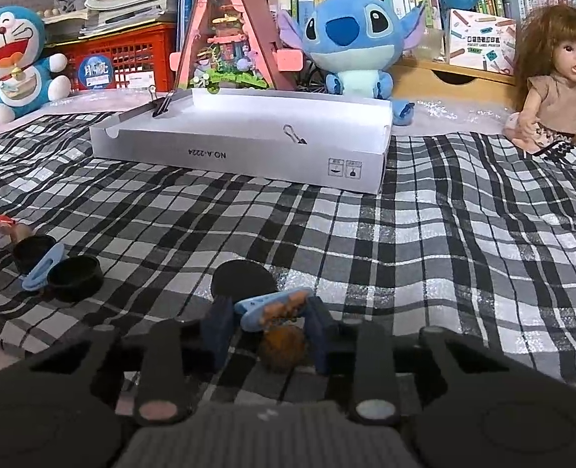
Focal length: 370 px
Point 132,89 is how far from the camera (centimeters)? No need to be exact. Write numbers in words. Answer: sixty-six centimetres
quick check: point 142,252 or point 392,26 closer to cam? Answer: point 142,252
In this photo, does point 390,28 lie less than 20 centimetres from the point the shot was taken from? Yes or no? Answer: no
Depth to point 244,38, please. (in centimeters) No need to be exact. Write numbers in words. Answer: fifty centimetres
